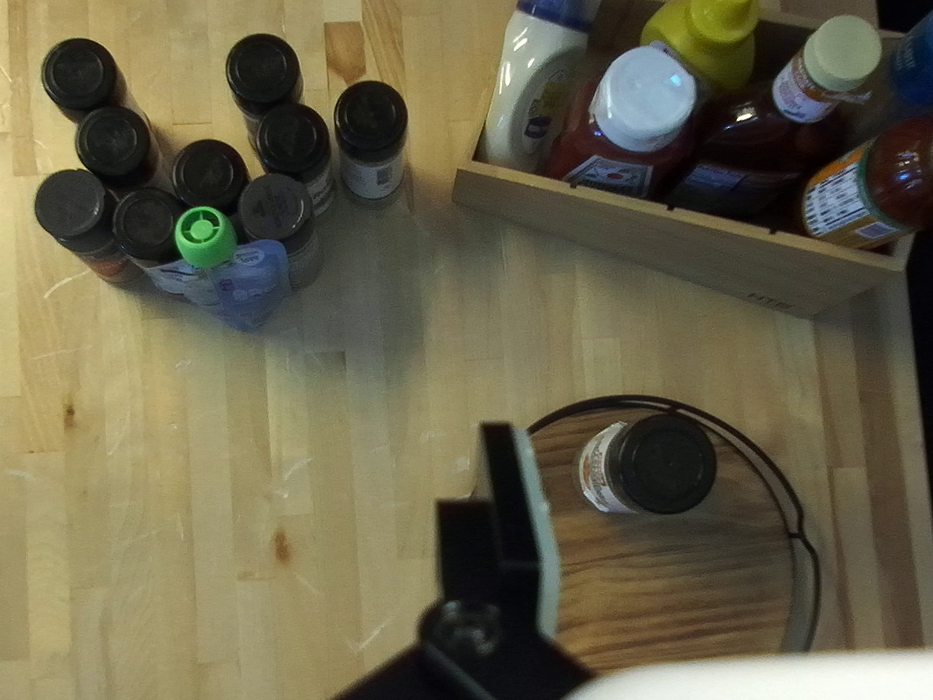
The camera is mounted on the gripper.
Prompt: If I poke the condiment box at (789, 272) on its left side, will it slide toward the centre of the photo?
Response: no

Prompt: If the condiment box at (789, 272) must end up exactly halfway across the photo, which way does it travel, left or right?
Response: left

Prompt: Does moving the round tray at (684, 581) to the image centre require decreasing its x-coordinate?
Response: yes

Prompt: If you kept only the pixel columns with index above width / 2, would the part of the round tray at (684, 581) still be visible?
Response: yes

